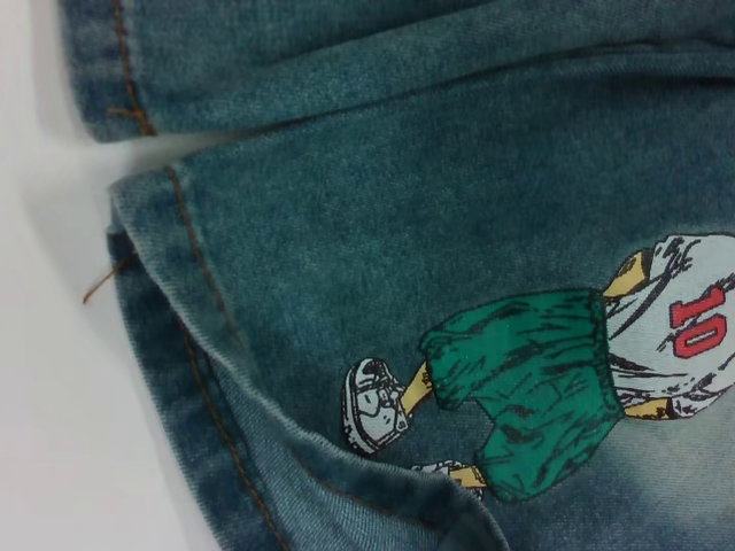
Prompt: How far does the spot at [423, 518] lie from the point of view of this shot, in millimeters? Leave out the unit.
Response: 188

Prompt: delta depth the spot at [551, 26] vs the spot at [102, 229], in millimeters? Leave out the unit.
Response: 31

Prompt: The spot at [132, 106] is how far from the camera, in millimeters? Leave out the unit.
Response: 182

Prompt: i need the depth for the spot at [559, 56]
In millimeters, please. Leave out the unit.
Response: 221

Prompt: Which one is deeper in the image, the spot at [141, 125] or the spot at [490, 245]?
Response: spot at [490, 245]

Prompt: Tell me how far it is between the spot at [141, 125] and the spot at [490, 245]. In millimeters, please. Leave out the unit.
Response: 105

